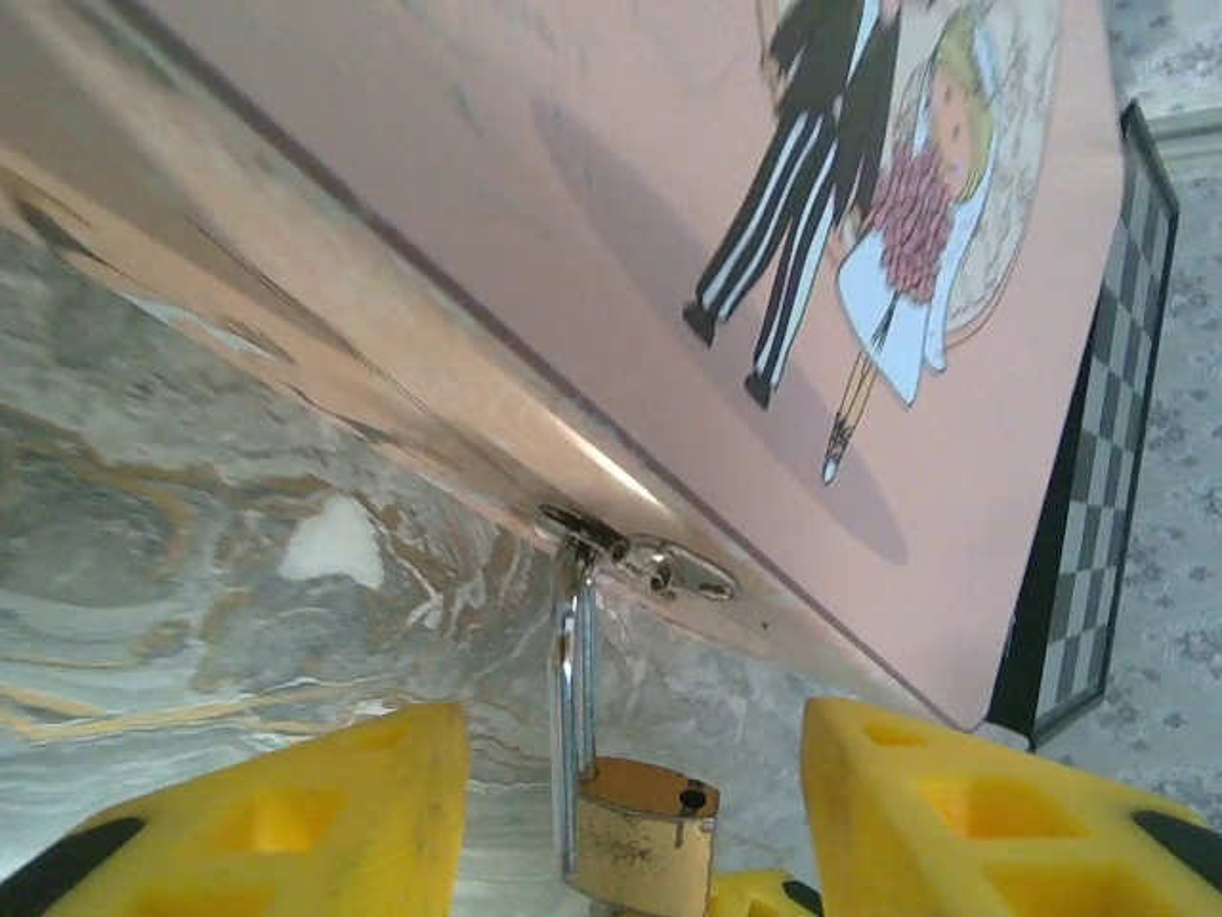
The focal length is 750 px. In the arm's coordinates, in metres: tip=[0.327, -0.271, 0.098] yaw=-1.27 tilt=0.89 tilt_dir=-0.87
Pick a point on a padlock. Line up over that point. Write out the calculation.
Padlock: at (634, 820)
Where the gripper would land: (323, 600)
Offset right in the picture ≈ 0.028 m
Offset up in the picture ≈ -0.035 m
Picture right, in the arm's axes = (cos(yaw), sin(yaw)) = (cos(-1.27), sin(-1.27)) = (0.296, -0.955)
Picture up, in the arm's axes = (-sin(yaw), cos(yaw)) = (0.955, 0.296)
Move = offset right × picture right + offset up × picture up = 0.028 × (0.296, -0.955) + (-0.035) × (0.955, 0.296) = (-0.025, -0.037) m
New position = tip + move = (0.327, -0.271) + (-0.025, -0.037) = (0.302, -0.308) m
Distance to move = √((-0.025)² + (-0.037)²) = 0.045 m
Lined up before moving (within 0.02 m)? 0.045 ≥ 0.02, so no
